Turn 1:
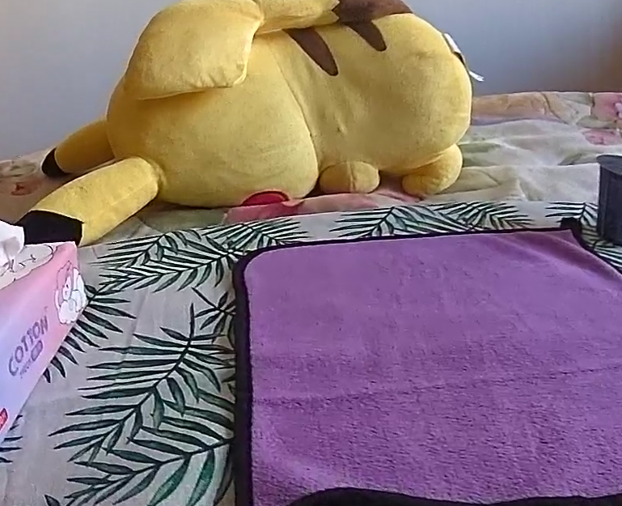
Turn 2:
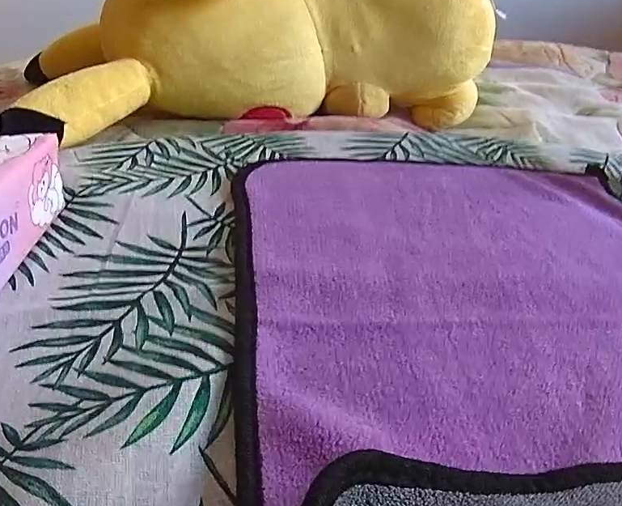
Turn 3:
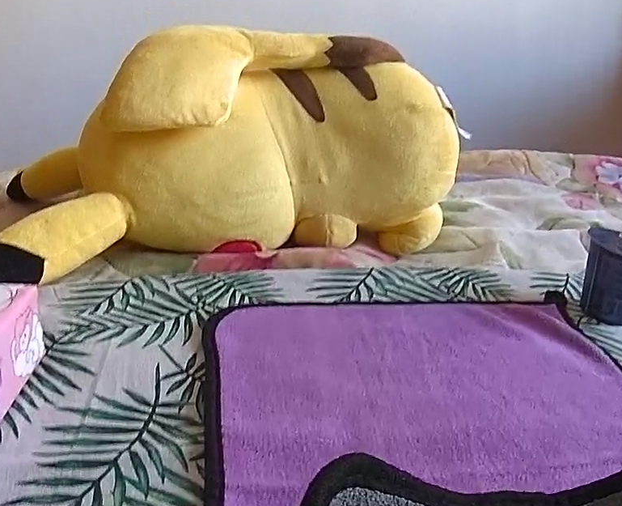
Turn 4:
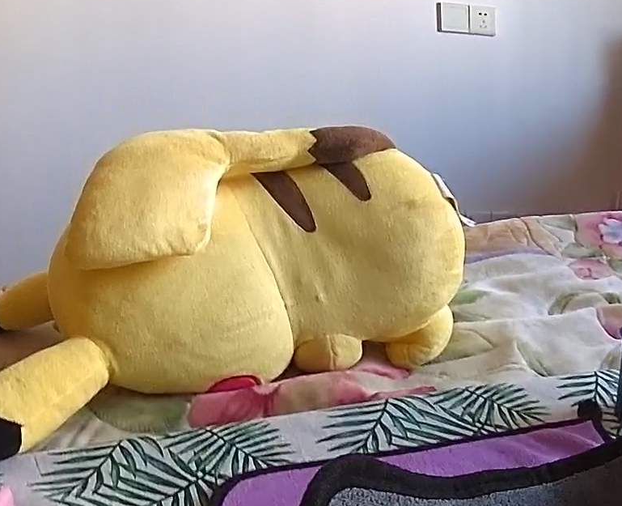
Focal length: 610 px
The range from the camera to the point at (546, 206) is 66.8 inches.
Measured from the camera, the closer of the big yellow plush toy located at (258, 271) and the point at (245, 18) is the big yellow plush toy located at (258, 271).
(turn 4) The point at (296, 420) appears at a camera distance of 16.3 inches.
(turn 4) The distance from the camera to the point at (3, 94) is 51.4 inches.
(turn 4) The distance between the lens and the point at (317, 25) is 56.6 inches.
